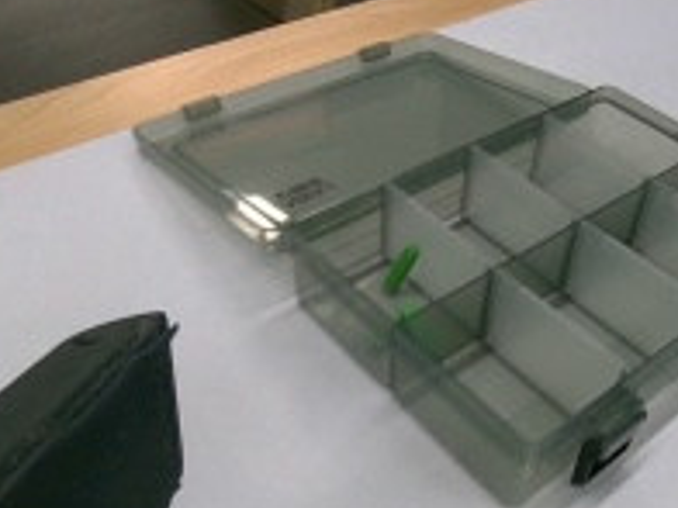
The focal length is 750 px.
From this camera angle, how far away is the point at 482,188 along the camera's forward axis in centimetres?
33.7

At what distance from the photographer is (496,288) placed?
0.274m

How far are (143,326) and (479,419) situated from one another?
158mm

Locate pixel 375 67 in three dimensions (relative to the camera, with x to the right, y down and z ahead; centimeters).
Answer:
(2.3, -11.0, 45.2)

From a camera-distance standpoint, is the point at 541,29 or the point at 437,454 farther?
the point at 541,29

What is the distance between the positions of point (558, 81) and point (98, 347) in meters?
0.364

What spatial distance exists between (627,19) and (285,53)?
0.245 metres

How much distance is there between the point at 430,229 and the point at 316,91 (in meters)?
0.159

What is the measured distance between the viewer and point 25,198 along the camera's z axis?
1.210 ft

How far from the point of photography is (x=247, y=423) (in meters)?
0.272

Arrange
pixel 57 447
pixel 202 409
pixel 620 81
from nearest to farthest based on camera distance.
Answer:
1. pixel 57 447
2. pixel 202 409
3. pixel 620 81

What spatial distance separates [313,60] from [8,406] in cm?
46.9

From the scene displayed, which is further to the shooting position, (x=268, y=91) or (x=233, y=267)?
(x=268, y=91)

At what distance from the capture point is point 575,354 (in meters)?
0.252

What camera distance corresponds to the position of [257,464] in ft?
0.849

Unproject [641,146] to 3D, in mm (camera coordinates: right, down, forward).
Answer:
(149, -53, 359)

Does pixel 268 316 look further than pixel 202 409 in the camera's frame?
Yes

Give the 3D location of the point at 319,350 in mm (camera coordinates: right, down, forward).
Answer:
(-7, 39, 298)

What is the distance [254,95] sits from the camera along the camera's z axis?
0.421 m

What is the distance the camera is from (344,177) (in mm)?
356

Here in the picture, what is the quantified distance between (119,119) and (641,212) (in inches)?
11.84

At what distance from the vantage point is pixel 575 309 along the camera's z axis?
31.4cm

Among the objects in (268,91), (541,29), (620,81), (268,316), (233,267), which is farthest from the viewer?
(541,29)
